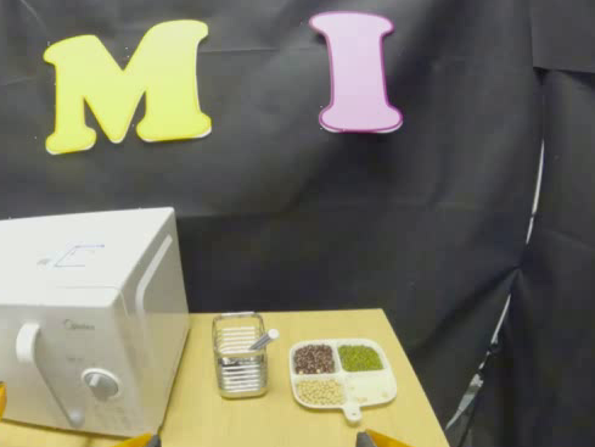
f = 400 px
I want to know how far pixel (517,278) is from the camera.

87.7 centimeters.

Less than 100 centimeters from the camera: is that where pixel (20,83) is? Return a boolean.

True

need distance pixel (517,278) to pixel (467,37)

66.4 centimeters.

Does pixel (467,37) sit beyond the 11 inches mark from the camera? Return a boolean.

True

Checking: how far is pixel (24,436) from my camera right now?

35.8 centimeters.

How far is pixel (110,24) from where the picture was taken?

67.3 centimeters.

